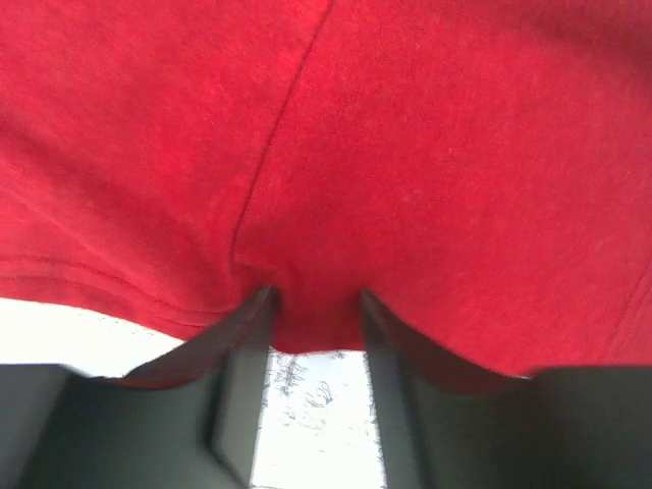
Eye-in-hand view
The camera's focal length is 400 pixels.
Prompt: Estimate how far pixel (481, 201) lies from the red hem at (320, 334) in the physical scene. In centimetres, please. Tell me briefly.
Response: 7.6 cm or so.

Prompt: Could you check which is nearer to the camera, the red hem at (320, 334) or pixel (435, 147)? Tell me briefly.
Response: Closer: pixel (435, 147)

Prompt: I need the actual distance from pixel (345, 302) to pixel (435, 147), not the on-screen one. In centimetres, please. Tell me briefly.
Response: It comes to 6.3 cm.

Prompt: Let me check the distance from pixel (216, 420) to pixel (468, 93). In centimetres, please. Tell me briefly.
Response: About 11.0 cm, straight-line.

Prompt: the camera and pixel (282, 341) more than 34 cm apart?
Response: no

